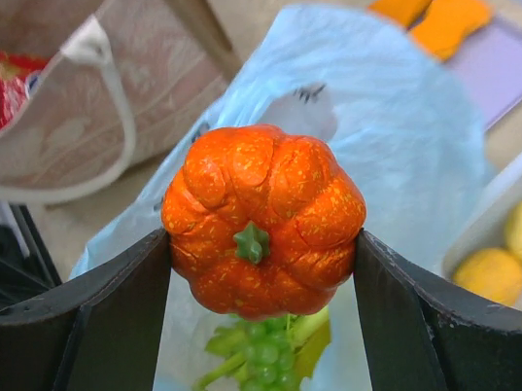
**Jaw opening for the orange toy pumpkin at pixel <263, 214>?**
About 0.068 meters.

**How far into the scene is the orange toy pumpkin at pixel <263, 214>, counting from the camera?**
I'd say 0.128 meters.

